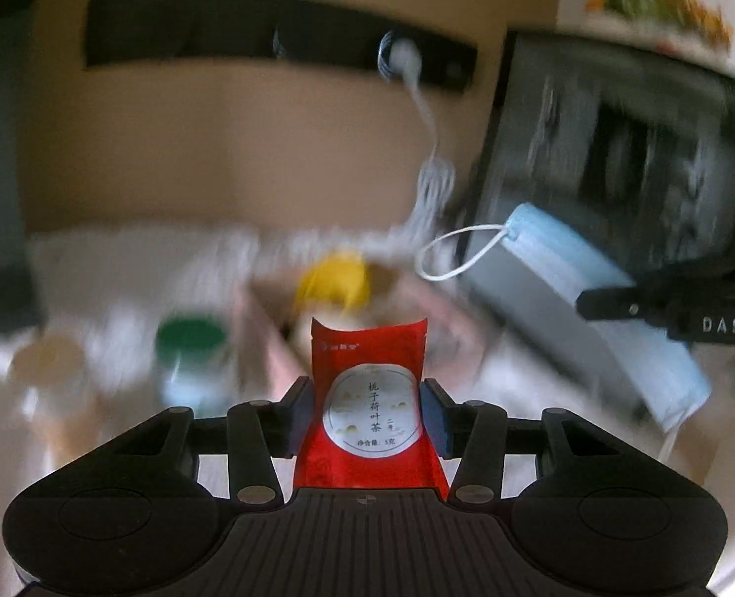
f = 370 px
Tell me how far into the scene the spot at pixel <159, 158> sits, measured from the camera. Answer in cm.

33.9 centimetres

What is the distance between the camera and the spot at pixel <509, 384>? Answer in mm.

400 millimetres

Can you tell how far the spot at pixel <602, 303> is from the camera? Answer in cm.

17.0 centimetres

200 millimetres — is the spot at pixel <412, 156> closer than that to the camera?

no

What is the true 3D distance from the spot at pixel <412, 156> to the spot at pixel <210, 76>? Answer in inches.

11.7 inches

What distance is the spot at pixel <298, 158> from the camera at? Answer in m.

0.426 metres

